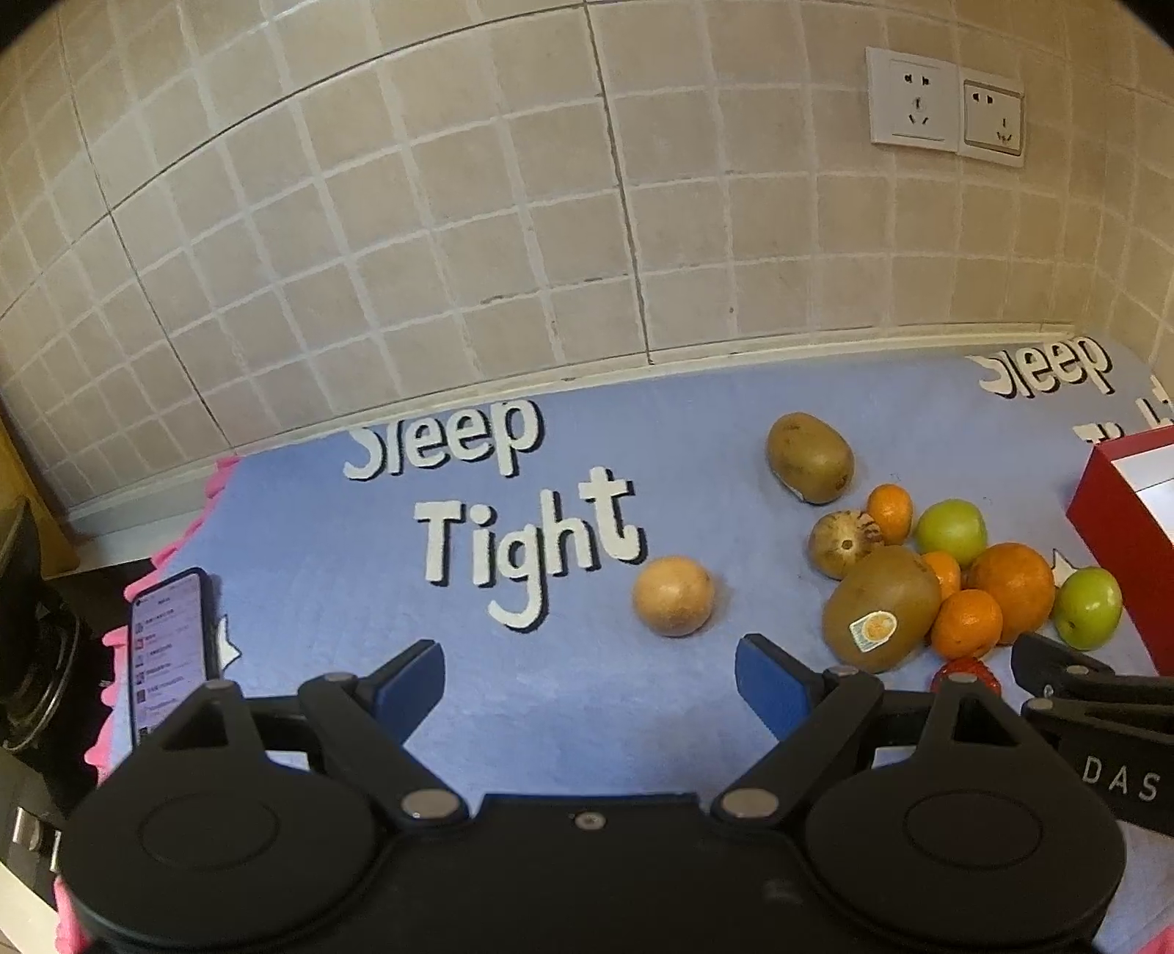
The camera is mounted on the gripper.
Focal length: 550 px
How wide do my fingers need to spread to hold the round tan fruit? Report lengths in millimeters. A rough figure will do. 45 mm
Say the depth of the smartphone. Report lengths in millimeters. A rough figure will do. 278 mm
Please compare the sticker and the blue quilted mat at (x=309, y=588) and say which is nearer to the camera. the sticker
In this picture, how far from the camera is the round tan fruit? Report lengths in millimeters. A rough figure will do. 289 mm
